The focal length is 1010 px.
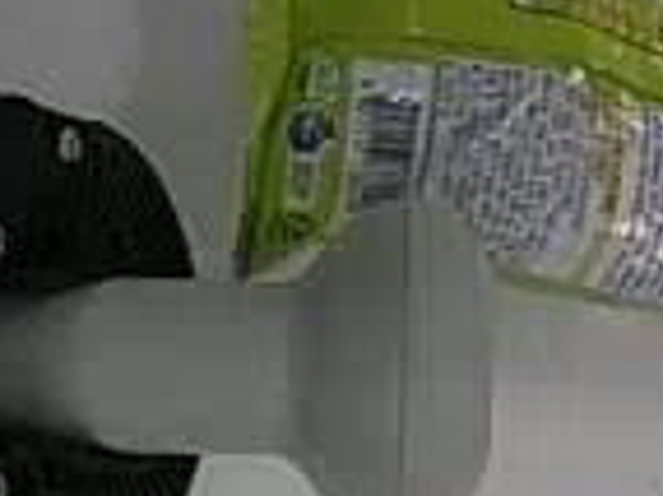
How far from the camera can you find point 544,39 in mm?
278

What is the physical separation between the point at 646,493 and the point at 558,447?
3.6 centimetres

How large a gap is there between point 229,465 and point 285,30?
119 mm

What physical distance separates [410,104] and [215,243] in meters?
0.069

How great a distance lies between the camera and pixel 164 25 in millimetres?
306

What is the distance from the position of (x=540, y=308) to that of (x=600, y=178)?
60 mm

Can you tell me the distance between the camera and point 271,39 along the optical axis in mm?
288

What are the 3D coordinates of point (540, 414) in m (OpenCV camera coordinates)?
(0.066, 0.053, 0.312)

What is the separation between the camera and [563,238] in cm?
27.7

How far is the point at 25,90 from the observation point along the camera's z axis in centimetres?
29.0

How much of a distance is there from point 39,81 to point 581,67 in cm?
14.6

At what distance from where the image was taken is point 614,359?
32.6cm

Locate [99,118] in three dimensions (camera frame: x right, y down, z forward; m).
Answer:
(-0.061, -0.034, 0.294)

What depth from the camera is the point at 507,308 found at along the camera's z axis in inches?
12.53

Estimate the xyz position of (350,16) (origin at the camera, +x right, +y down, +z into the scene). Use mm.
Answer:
(6, -61, 278)

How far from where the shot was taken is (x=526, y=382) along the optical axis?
0.313m

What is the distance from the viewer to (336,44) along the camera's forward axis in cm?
27.8
